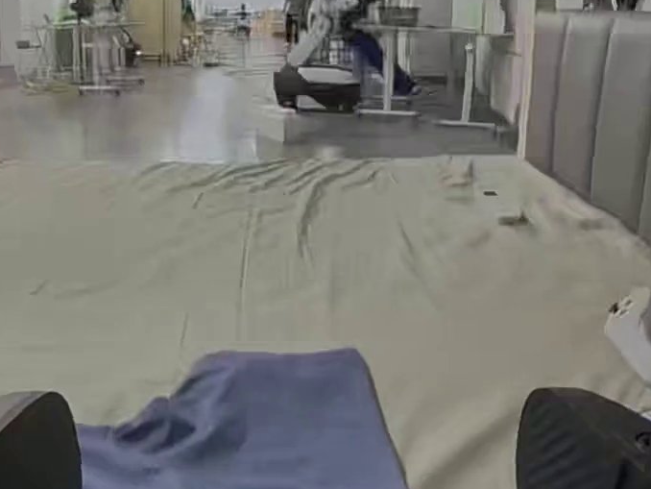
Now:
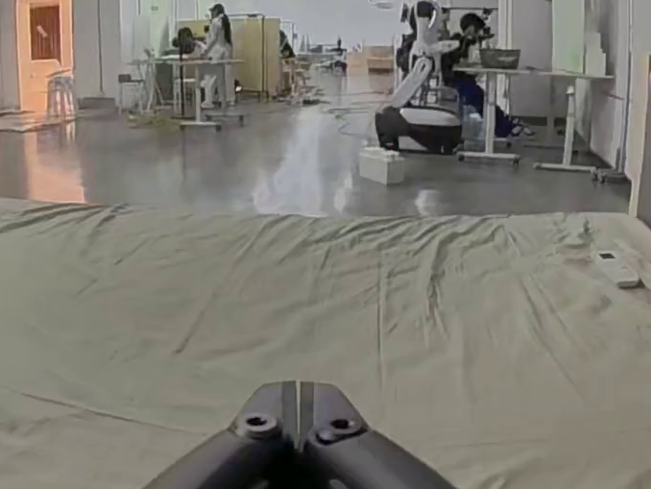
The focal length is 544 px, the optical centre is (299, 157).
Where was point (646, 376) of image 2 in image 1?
[526, 306]
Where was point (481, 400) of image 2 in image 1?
[345, 331]
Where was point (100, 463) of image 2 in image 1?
out of view
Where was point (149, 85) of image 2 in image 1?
[48, 51]
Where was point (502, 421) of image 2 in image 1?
[366, 352]
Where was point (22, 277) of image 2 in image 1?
out of view
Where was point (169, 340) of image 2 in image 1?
[30, 284]
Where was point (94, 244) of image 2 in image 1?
out of view
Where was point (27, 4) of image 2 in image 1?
out of view
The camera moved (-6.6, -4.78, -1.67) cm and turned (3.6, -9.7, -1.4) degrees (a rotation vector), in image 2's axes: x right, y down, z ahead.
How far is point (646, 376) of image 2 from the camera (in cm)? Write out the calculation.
Same point in image 1: (526, 306)
Lens distortion: too large to triangulate
Estimated depth ~ 54.5 cm
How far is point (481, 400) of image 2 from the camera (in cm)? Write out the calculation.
Same point in image 1: (345, 331)
Lens distortion: too large to triangulate
Estimated depth ~ 54.7 cm
